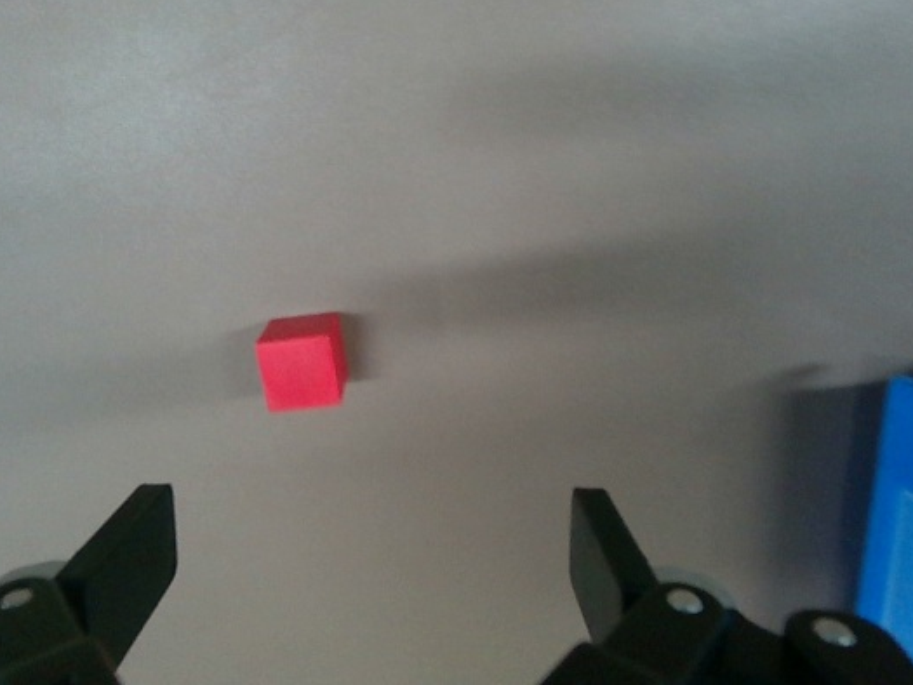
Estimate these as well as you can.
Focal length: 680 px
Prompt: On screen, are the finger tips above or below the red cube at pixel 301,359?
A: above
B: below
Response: B

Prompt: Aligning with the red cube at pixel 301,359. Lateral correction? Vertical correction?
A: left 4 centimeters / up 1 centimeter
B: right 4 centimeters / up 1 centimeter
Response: A

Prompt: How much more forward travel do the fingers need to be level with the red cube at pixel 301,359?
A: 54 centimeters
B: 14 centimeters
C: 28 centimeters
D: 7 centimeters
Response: B

